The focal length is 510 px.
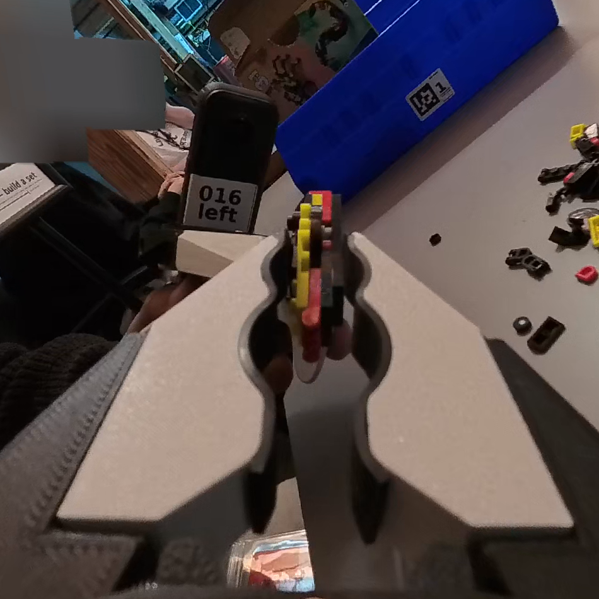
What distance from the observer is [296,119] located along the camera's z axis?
0.463m

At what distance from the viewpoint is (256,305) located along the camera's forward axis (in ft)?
0.335

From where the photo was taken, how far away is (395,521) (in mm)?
73

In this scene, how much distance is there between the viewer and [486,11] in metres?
0.432

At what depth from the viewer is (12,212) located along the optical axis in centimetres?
79.3

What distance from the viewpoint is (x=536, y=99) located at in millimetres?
384

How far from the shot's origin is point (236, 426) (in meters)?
0.077

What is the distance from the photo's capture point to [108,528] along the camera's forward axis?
6.5 cm

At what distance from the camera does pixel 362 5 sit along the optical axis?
79.9 cm
